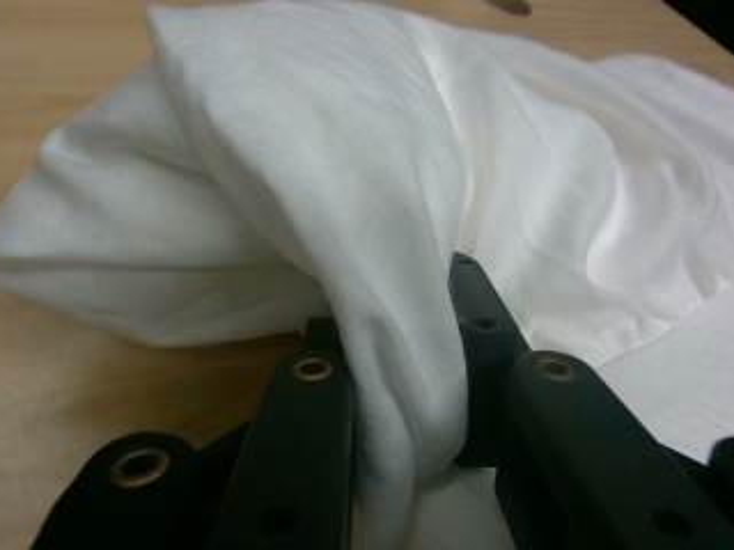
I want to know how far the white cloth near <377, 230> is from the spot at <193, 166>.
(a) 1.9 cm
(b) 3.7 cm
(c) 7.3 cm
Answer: b
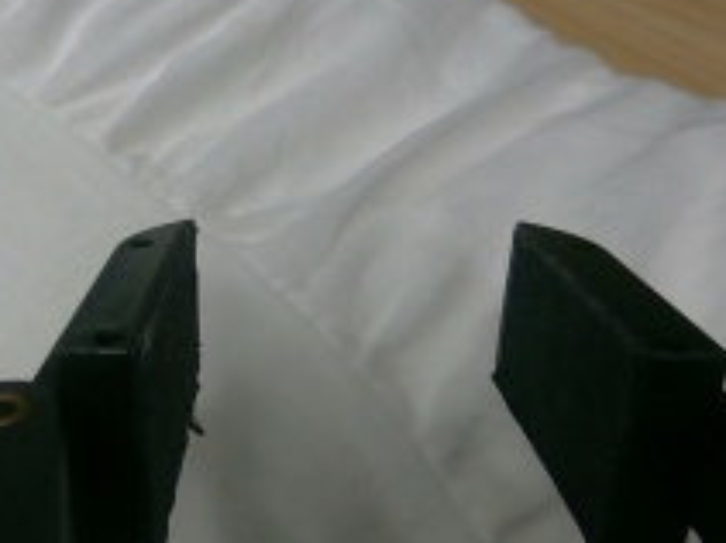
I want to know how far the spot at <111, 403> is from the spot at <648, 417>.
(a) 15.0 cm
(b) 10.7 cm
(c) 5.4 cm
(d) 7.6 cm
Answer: c
